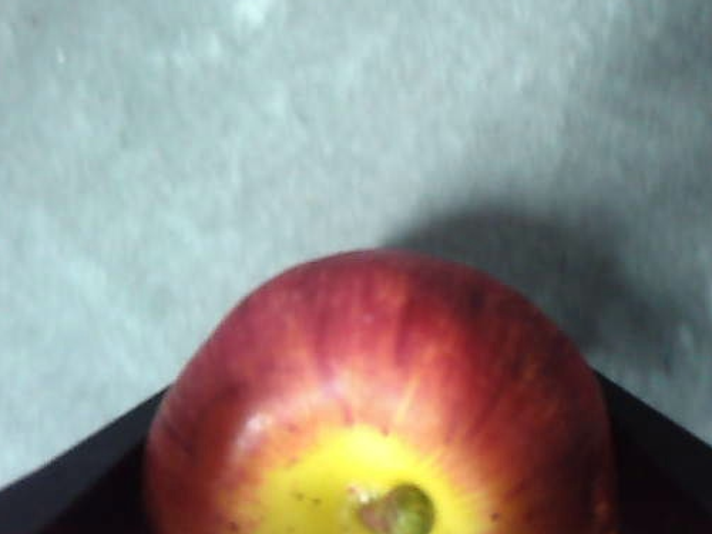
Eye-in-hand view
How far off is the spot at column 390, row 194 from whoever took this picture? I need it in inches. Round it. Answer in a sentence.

It's roughly 5 inches from the lens.

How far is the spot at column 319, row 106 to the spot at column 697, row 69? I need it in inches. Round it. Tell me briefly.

Looks like 3 inches.

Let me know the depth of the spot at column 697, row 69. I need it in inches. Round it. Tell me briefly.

About 5 inches.

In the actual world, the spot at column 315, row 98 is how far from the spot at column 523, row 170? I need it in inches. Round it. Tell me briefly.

Somewhere around 2 inches.

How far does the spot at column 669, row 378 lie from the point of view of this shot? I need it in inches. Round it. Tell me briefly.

Looks like 5 inches.

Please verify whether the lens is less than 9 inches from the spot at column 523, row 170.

Yes

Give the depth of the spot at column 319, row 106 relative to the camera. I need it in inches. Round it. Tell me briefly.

6 inches from the camera.

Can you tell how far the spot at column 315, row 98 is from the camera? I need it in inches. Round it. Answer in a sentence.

I'd say 6 inches.

